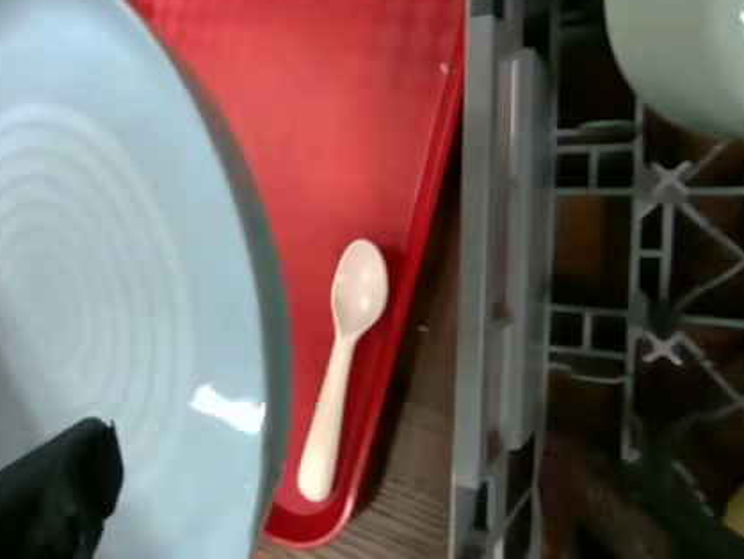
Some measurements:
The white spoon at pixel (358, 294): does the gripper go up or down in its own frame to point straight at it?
Down.
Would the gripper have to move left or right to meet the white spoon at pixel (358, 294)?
Right.
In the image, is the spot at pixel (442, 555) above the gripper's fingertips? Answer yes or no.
No.
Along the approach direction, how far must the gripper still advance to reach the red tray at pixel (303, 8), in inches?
12 inches.
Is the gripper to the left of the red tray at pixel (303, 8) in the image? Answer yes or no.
No.
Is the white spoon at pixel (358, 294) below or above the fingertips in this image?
The white spoon at pixel (358, 294) appears above the fingertips in the image.
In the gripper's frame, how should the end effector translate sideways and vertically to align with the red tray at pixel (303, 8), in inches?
Left by 1 inch; up by 2 inches.
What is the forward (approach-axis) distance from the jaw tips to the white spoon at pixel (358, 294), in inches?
8 inches.
